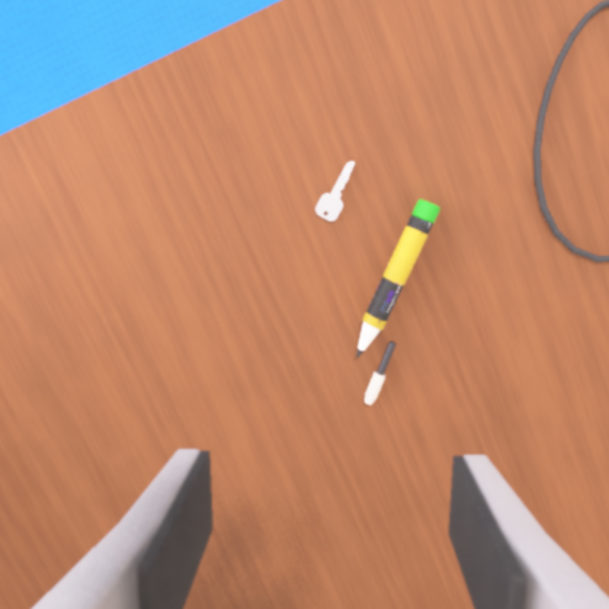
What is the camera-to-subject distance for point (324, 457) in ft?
1.352

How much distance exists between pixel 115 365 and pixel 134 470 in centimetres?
10.1

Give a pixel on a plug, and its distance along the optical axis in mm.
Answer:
[380,375], 382 mm

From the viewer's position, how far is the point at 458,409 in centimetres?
39.2

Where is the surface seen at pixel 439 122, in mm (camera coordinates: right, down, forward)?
(105, -142, 345)

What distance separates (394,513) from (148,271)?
0.307m

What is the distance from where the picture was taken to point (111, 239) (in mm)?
388

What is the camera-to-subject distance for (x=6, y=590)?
18.58 inches

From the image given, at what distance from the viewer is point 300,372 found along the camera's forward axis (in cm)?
39.8

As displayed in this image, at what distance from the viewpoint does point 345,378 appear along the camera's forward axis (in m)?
0.395

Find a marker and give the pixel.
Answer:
(397, 271)

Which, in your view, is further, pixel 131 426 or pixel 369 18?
pixel 131 426

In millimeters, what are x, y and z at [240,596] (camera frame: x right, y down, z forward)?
(-61, 280, 450)

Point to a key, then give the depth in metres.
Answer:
(333, 198), 0.361 metres

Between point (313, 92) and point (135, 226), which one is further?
point (135, 226)

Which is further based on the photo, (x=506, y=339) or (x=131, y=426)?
(x=131, y=426)

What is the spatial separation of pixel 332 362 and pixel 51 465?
0.282 m

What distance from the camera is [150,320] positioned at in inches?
15.74

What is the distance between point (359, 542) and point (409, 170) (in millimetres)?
335

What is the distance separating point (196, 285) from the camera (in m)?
0.390
